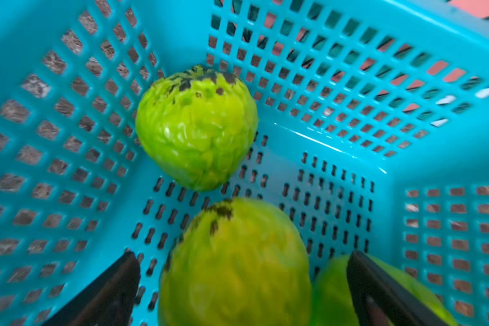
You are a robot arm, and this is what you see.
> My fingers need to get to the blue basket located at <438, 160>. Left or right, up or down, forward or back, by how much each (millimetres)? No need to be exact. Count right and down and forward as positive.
[+139, -8, +67]
